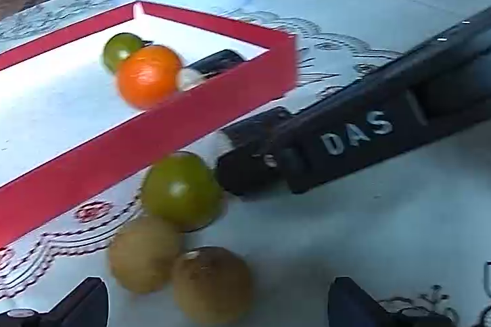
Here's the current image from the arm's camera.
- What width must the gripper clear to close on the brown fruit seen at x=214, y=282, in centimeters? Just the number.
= 2.7
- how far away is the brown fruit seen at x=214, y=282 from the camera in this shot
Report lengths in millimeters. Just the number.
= 167
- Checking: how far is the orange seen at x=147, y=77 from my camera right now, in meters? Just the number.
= 0.296
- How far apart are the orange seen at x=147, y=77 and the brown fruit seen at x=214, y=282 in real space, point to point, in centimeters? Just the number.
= 16.3
